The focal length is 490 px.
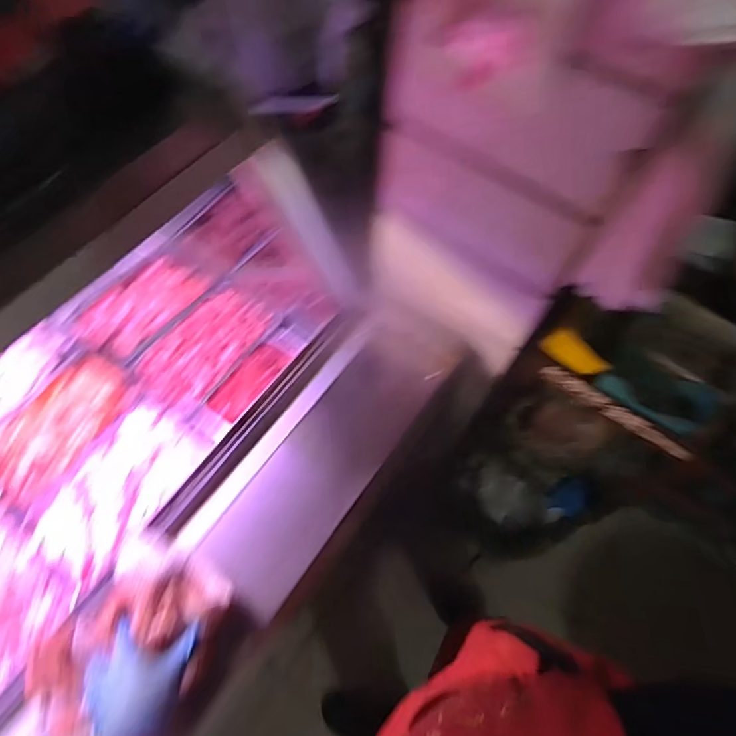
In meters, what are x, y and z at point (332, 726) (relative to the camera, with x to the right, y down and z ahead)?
(-0.093, 0.943, 1.285)

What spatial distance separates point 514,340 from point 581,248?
0.21 metres

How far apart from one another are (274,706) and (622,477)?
1.05 metres

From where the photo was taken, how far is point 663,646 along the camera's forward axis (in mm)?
1319

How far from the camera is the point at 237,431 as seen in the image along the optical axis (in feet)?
2.52

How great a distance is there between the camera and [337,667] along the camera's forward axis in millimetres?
1330

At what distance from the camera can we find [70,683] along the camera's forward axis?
0.59m

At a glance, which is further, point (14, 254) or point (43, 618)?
point (43, 618)

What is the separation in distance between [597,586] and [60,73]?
5.568 feet

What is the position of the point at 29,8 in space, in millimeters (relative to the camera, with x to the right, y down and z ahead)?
(-328, -348, 473)

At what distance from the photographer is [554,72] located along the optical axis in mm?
440

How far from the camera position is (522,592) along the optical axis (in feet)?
5.14

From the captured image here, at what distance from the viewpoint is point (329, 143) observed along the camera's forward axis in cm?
169.4

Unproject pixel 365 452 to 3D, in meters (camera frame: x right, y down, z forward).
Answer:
(-0.004, 0.138, 0.803)

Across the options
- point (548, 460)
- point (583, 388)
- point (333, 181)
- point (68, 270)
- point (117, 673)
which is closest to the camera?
point (117, 673)

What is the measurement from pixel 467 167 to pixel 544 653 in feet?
1.96

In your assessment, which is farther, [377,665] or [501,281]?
[377,665]

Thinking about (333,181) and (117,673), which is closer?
(117,673)

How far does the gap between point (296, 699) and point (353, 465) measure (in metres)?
0.87

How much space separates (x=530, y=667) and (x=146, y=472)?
733mm

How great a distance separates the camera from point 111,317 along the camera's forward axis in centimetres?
116.2

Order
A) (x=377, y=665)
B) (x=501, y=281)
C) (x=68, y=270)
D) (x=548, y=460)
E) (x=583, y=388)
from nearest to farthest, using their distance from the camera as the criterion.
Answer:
(x=68, y=270) < (x=501, y=281) < (x=583, y=388) < (x=548, y=460) < (x=377, y=665)

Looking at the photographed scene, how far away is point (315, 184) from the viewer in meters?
1.78
